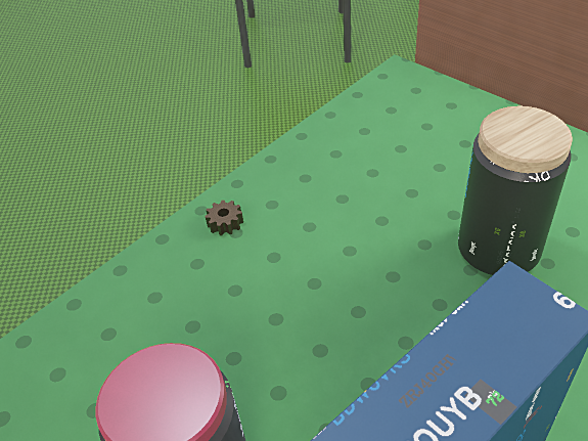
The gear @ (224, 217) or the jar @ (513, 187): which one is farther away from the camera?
gear
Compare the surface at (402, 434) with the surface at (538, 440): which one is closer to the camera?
surface at (402, 434)
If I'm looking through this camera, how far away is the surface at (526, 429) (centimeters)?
35.6
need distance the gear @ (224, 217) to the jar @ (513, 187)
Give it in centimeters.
29.8
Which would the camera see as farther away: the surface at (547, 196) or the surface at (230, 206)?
surface at (230, 206)
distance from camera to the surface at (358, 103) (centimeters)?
83.6
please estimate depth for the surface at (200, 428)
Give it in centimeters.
38.3
